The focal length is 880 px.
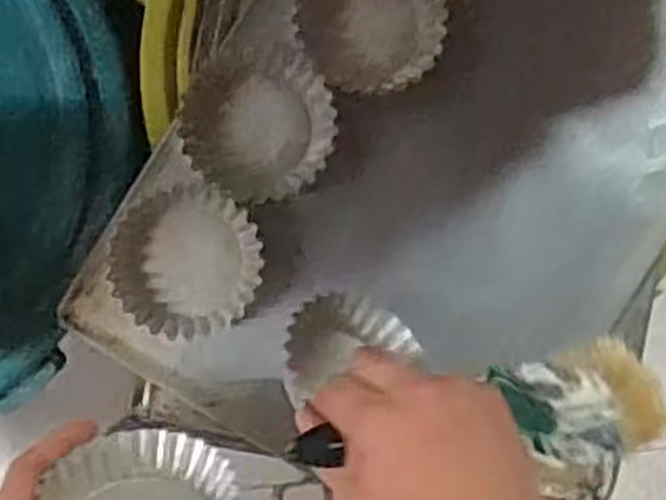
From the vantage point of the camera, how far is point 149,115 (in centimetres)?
62.8

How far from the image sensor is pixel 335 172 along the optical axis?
60.0 centimetres

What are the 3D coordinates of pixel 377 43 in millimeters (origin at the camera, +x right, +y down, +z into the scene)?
(30, -137, 585)

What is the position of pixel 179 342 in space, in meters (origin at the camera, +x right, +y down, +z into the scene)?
(-0.102, 0.061, 0.588)

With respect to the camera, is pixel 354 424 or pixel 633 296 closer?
pixel 354 424

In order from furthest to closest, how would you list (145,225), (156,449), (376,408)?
(145,225), (156,449), (376,408)

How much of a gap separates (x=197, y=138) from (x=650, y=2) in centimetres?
32.5

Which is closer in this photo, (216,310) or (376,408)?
(376,408)

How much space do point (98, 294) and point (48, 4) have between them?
0.678 ft

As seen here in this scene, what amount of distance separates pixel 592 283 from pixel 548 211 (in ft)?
0.190

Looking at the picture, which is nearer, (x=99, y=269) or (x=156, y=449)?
(x=156, y=449)

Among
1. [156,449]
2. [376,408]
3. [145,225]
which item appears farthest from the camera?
[145,225]

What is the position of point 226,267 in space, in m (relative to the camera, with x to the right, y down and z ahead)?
(-0.071, 0.012, 0.590)

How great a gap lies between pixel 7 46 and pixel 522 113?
36.4 centimetres

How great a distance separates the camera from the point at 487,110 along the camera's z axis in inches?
23.87

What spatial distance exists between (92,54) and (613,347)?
398 millimetres

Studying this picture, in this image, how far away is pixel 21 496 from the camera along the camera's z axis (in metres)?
0.439

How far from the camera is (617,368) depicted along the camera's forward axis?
0.511m

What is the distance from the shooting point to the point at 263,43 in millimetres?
580

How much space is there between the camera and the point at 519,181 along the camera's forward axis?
2.010 ft

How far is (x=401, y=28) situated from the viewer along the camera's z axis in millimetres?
584

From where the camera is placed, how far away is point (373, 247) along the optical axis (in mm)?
608

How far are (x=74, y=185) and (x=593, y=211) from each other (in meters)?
0.366
